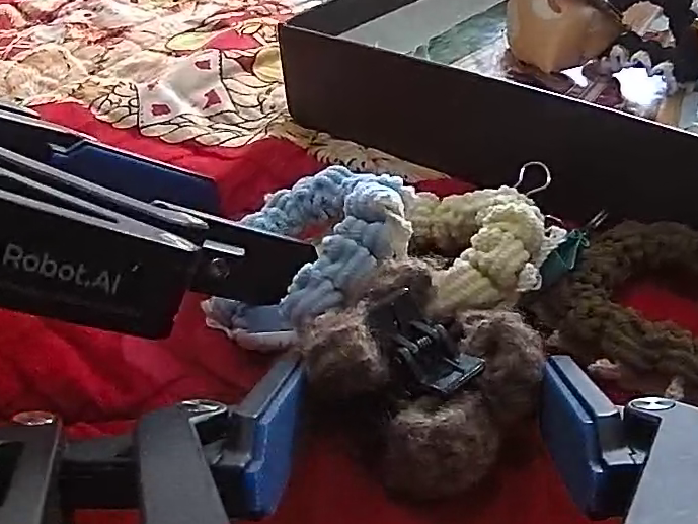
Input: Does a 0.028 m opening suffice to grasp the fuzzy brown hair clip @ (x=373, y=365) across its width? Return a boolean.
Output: False
